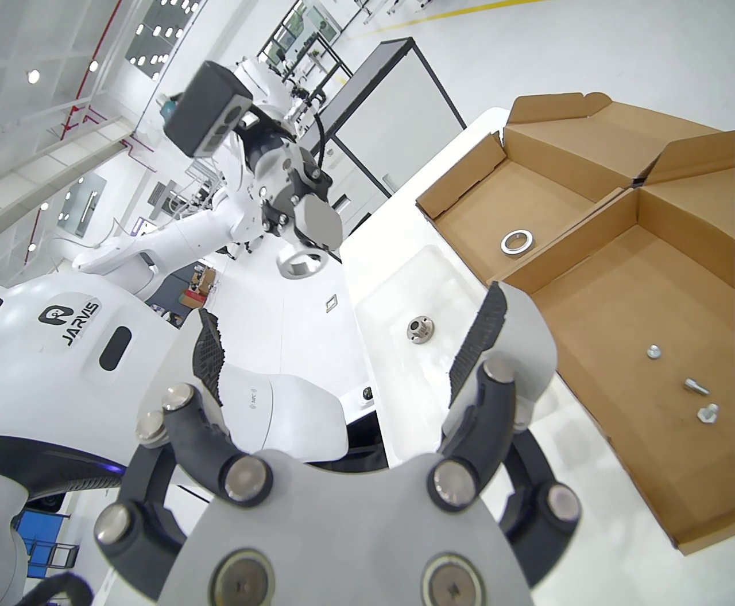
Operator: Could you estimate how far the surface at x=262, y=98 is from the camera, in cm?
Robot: I'd estimate 31.2 centimeters.
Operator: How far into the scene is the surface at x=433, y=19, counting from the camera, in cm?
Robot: Depth: 351.0 centimeters.
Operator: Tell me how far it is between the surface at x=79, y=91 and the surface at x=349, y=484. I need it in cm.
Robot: roughly 728.7 centimeters
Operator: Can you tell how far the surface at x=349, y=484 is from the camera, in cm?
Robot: Approximately 5.6 centimeters.
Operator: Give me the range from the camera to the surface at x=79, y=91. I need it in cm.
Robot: Maybe 441.8 centimeters.
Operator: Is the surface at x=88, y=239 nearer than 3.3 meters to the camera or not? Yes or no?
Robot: no
